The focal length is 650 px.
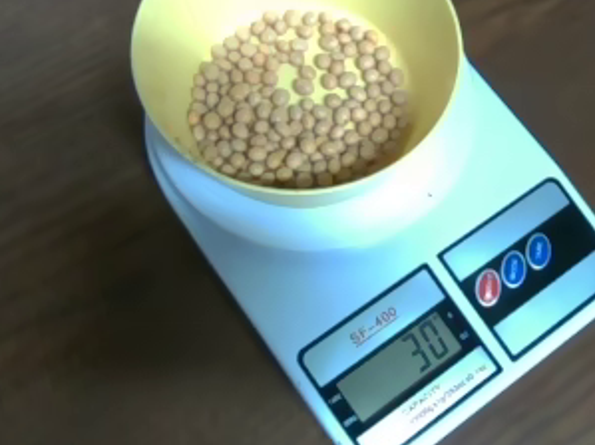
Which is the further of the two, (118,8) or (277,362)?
(118,8)

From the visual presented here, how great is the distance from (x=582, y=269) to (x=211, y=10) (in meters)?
0.192

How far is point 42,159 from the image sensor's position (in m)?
0.317

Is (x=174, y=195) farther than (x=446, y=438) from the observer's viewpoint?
Yes

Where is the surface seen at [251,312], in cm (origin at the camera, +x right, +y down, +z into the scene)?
(-1.8, 3.7, 26.5)

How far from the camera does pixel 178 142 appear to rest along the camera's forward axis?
248mm

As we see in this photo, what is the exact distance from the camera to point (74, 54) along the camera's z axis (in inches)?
13.33

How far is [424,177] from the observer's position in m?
0.266

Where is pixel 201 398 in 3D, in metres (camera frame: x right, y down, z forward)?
(-0.039, 0.074, 0.274)

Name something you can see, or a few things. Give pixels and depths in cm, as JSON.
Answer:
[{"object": "display", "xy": [412, 354], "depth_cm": 26.0}]

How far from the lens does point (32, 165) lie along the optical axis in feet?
1.038

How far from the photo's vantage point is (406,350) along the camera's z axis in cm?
26.0

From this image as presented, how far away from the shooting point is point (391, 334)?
26.1 cm

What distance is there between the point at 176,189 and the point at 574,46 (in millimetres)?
219

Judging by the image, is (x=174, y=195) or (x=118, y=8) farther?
(x=118, y=8)

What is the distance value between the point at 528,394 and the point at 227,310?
13.6 centimetres

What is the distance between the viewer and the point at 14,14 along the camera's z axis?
34.8cm

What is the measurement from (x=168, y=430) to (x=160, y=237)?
8.5 centimetres
